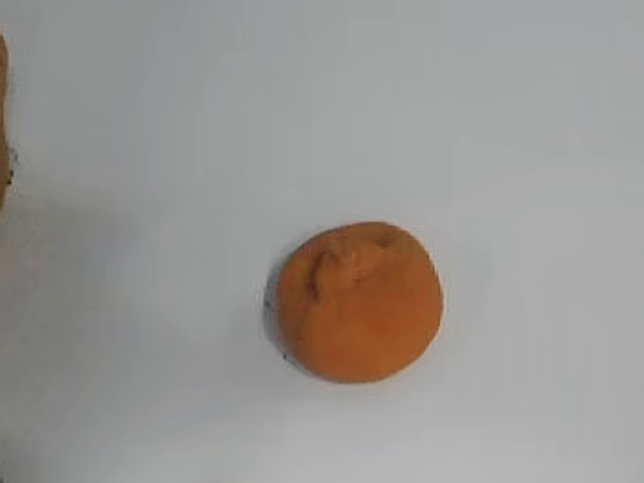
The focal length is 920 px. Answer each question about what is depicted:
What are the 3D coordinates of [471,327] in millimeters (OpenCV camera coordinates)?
(76, 43, 463)

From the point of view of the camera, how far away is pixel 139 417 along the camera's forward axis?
0.453m

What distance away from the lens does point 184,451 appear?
0.441 meters

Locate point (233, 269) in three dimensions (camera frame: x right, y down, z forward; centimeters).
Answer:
(-4.7, 1.5, 49.3)

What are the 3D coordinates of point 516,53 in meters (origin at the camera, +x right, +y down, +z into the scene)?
(0.116, -0.112, 0.558)

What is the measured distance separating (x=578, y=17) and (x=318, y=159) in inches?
7.34

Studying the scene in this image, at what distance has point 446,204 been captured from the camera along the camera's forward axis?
1.652 feet

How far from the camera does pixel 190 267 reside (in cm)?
49.5

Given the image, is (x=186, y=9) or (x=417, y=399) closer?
(x=417, y=399)

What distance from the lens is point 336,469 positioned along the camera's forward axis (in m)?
0.430

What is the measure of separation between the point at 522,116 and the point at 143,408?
0.266 m

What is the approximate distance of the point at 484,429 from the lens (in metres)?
0.434

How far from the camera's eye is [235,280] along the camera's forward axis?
19.26 inches

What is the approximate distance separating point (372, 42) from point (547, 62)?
0.347 ft

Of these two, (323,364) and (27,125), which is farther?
(27,125)

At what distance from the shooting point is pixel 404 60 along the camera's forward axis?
0.563 meters

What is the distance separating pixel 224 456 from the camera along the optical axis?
1.438ft

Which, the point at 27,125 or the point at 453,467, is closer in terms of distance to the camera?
the point at 453,467

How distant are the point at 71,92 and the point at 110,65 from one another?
0.030 meters

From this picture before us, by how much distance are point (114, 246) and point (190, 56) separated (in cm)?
14.0

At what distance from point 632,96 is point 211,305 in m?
0.267
